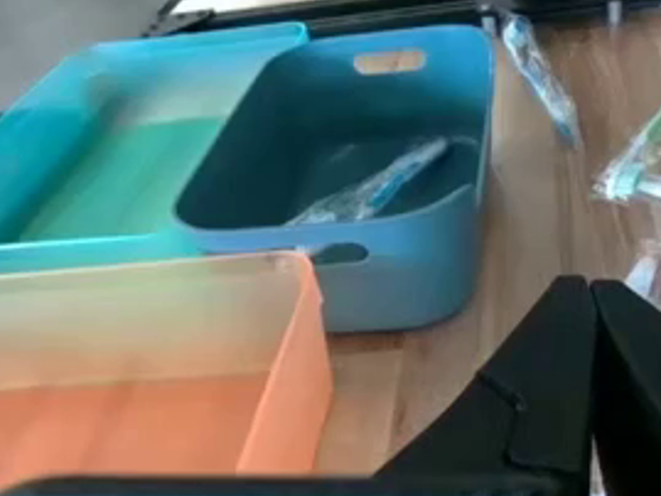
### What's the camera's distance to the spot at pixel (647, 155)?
0.448 metres

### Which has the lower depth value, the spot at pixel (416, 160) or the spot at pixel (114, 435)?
The spot at pixel (114, 435)

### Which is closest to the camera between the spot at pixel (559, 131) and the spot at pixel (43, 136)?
The spot at pixel (559, 131)

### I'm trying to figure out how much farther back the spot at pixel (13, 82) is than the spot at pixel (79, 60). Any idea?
2.761 metres

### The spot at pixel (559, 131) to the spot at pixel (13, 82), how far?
3.249 metres

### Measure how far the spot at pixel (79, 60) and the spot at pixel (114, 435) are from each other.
0.345 metres

